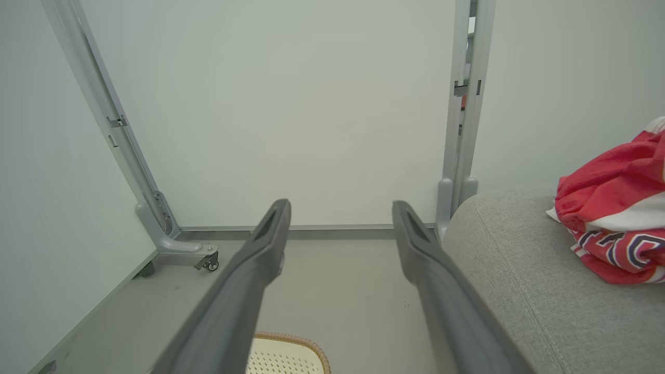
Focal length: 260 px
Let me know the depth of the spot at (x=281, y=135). 71.2 centimetres
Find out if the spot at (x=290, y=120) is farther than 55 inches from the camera nope
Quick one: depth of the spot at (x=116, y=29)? 62.5 centimetres
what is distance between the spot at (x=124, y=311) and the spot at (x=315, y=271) 55.5 centimetres
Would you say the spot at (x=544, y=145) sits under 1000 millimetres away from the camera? yep
